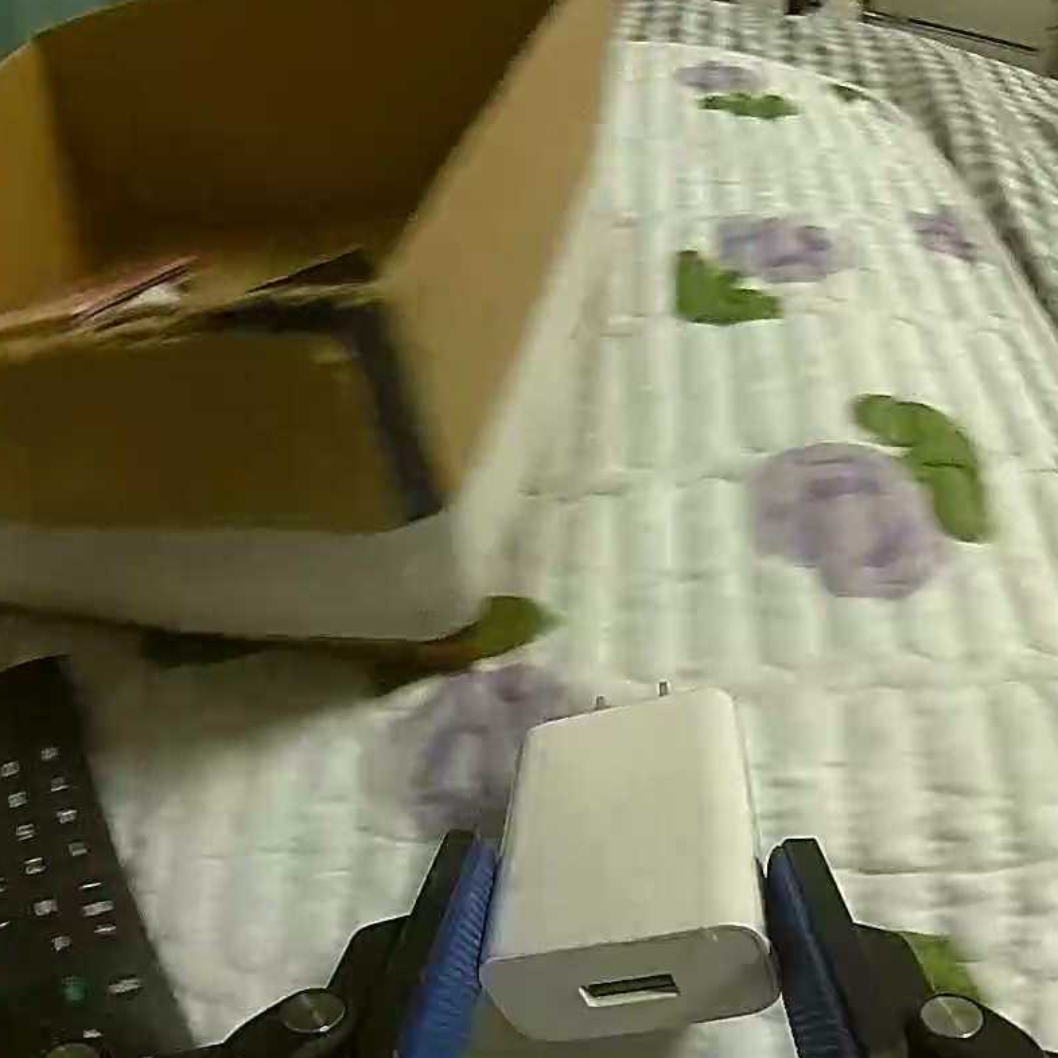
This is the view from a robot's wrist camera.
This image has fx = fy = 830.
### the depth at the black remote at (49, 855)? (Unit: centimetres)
14.9 cm

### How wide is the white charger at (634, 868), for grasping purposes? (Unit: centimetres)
3.7 cm

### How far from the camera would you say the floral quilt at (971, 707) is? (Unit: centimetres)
16.1 cm

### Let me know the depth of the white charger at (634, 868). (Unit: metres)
0.109 m

